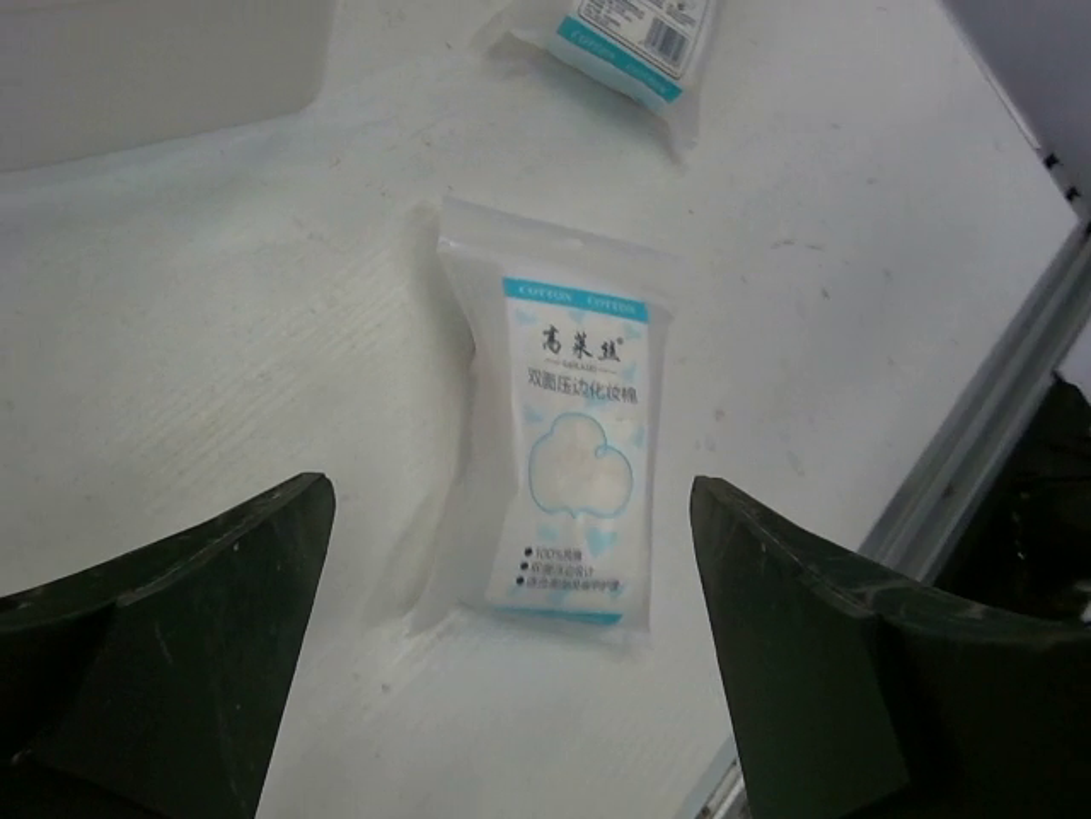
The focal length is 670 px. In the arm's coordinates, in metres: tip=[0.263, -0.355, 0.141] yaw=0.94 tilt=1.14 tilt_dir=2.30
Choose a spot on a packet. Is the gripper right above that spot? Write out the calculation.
Packet: pixel (548, 519)
Going straight down, the gripper lands at: (391, 517)
Gap right in the picture ≈ 0.044 m
Gap up in the picture ≈ -0.001 m
Picture right, in the arm's axes = (cos(yaw), sin(yaw)) = (cos(0.94), sin(0.94)) = (0.590, 0.808)
Picture up, in the arm's axes = (-sin(yaw), cos(yaw)) = (-0.808, 0.590)
Move = gap right × picture right + gap up × picture up = 0.044 × (0.590, 0.808) + (-0.001) × (-0.808, 0.590) = (0.027, 0.035) m
Target = tip + move = (0.263, -0.355) + (0.027, 0.035) = (0.290, -0.320) m
Length of the move = √(0.027² + 0.035²) = 0.044 m
Lined up (within 0.02 m)? 0.044 ≥ 0.02, so no
